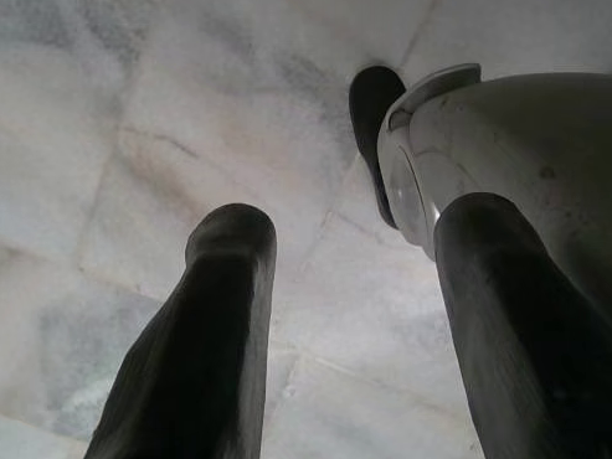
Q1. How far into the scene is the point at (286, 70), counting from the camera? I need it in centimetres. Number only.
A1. 56.2

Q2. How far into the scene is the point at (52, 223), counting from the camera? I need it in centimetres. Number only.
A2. 63.4

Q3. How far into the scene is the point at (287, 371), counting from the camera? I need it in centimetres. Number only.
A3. 66.8

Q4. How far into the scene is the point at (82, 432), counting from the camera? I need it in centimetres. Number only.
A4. 71.6

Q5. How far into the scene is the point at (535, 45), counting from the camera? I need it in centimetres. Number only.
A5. 54.0

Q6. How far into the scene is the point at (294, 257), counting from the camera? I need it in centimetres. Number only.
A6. 62.4

